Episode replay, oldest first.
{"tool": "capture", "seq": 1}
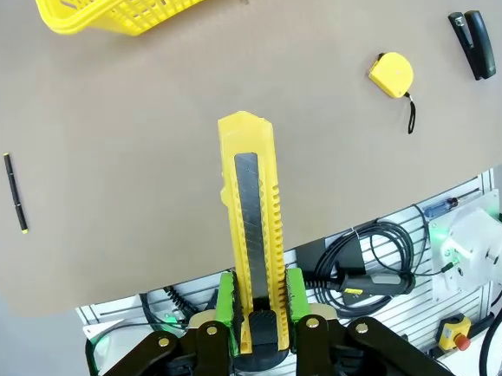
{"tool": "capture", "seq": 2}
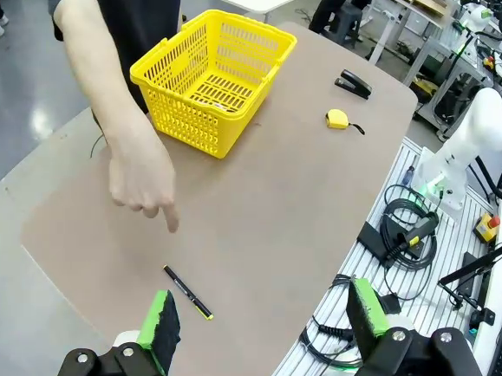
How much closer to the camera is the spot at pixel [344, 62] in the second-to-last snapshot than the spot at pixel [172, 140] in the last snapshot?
13.1 inches
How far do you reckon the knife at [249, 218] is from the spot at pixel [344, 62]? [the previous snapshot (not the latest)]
Approximately 14.2 inches
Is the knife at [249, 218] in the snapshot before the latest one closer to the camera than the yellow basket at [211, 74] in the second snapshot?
Yes
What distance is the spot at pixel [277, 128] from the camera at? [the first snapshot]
Approximately 16.4 inches
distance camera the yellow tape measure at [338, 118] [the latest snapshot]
Approximately 33.0 inches
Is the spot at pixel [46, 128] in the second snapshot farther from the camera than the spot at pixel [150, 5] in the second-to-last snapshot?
Yes
